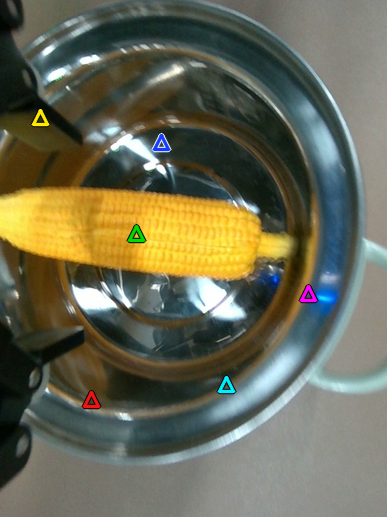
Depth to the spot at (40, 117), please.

11.6 centimeters.

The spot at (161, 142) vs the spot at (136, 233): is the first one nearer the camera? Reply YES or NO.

NO.

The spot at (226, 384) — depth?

17.2 centimeters.

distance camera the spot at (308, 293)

16.3 centimeters.

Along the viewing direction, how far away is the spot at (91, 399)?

19.6 centimeters.

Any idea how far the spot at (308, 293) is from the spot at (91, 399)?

14.6 centimeters.

